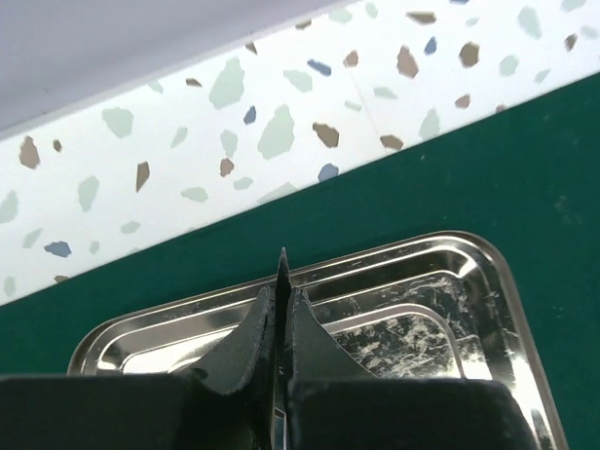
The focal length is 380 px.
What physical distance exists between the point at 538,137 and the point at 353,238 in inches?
5.01

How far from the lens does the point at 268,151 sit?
0.23 meters

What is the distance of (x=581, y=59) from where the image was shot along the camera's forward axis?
230 mm

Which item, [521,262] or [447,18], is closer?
[521,262]

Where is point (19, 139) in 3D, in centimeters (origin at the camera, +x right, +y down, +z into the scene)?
(-17.4, -5.3, 23.8)

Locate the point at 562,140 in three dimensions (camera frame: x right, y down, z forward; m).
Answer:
(0.157, -0.050, 0.222)

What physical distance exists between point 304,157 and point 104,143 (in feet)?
0.41

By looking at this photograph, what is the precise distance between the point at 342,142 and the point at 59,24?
16.4 cm

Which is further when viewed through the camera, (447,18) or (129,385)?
(447,18)

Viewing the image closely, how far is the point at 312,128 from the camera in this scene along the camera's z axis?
231 mm

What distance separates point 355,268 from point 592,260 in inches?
5.38

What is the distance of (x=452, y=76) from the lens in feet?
0.76

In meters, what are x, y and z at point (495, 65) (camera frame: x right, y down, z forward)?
(0.121, -0.099, 0.232)

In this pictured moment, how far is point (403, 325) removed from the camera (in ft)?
0.68

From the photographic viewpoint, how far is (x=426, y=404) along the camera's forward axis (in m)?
0.03

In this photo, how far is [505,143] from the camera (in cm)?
22.3

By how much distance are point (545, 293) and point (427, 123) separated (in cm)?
12.0

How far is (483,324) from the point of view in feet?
0.68

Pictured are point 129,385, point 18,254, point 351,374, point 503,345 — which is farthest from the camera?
point 18,254

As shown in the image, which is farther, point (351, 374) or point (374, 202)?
point (374, 202)

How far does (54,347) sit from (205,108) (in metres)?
0.17

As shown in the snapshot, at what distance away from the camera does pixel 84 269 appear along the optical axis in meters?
0.23

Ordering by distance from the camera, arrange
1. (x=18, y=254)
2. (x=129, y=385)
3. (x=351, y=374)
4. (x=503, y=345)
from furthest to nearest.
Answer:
(x=18, y=254) > (x=503, y=345) > (x=351, y=374) > (x=129, y=385)
